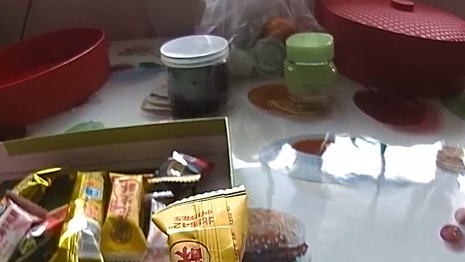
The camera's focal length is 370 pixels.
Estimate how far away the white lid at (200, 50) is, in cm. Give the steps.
Physical span ≈ 6.7 cm
Endpoints: (160, 53), (228, 49)
Apparent span = √((228 - 160)² + (53 - 49)²) = 68 px
Depth = focal length × physical span / apparent span = 370 × 6.7 / 68 = 36.5 cm
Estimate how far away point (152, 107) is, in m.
0.384
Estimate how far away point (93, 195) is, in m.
0.240
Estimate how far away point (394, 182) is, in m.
0.262
